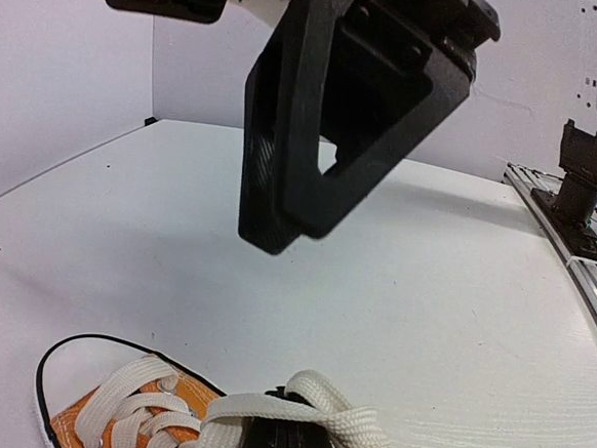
Pixel 429,54 or pixel 225,29: which one is nearer the camera? Use a full sentence. Comparing how far pixel 429,54 and pixel 225,29 are from the camera, the nearer is pixel 429,54.
Does pixel 353,319 appear closer to the camera than pixel 419,29 in this picture? Return a boolean. False
Could you estimate how far pixel 265,96 is from the camera? Roughly is fine. Use a full sentence. In this image, the depth of pixel 265,96 is roughly 12 centimeters.
